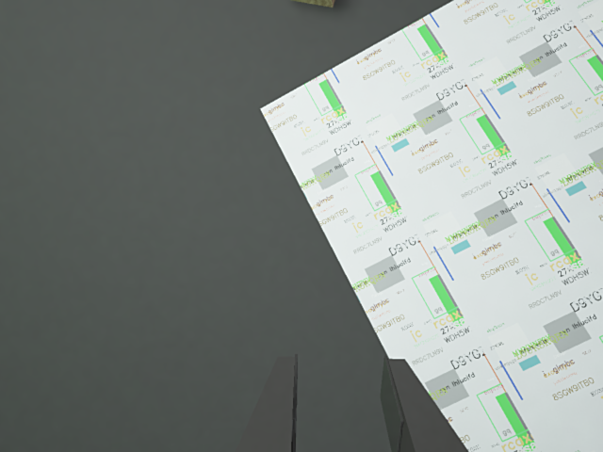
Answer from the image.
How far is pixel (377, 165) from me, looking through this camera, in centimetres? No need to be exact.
24
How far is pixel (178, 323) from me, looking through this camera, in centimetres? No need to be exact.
25
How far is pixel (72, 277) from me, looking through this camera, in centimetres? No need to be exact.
27
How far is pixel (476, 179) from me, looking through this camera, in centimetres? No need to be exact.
23
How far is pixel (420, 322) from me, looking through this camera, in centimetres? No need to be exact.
23
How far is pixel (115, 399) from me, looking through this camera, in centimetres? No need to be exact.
25
